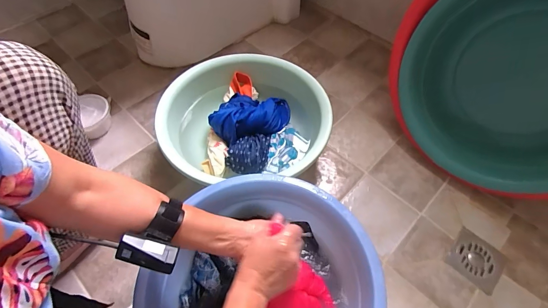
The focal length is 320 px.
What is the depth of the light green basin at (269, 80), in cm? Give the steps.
Opposite edges: (154, 119), (333, 119)
Real size ≈ 42.3 cm
Size in pixels = 333 - 154 = 179 px
Distance from the camera = focal length · real size / size in pixels = 320 · 42.3 / 179 = 75.6 cm
